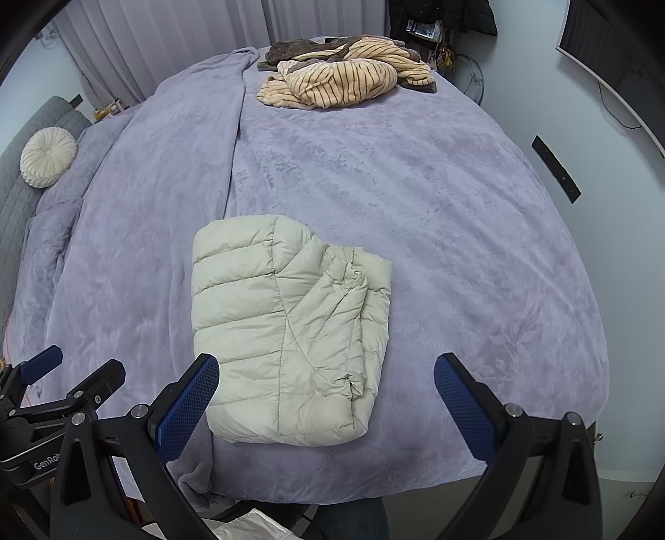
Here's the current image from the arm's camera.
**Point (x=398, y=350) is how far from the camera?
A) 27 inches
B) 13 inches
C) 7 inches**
B

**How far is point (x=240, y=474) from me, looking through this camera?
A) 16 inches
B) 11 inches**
B

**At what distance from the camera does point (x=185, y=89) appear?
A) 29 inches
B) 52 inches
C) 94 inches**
A

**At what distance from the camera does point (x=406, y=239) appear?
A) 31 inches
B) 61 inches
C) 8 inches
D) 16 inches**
D

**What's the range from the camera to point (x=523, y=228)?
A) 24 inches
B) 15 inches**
B

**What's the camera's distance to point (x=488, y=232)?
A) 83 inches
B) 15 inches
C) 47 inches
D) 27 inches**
B

